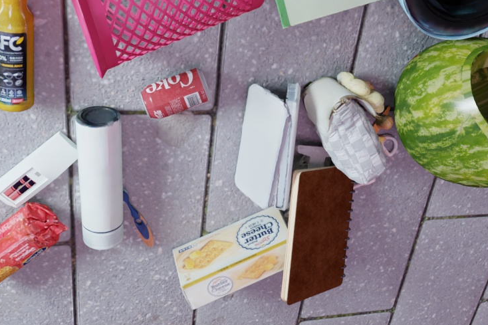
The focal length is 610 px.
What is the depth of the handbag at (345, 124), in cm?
98.2
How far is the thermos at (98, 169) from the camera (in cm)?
94.2
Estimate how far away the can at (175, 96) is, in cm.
90.6
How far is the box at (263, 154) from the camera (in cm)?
97.7
